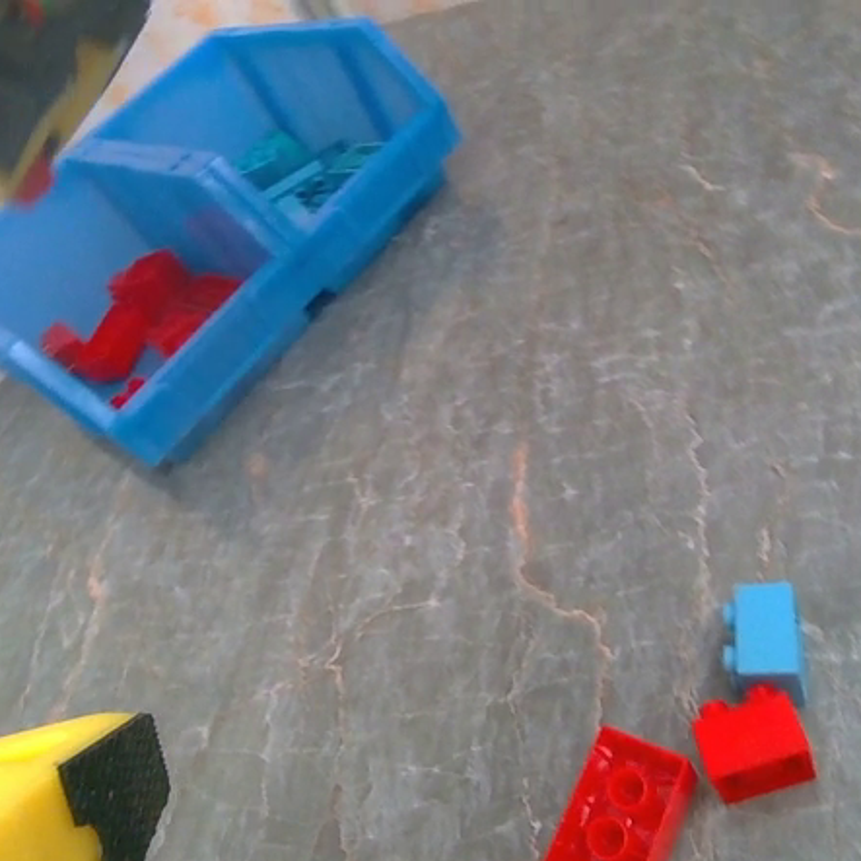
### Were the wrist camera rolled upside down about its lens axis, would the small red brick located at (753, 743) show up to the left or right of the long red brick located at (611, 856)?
left

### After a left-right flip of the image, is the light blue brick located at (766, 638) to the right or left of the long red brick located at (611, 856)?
left

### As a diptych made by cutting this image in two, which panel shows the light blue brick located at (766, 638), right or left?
right

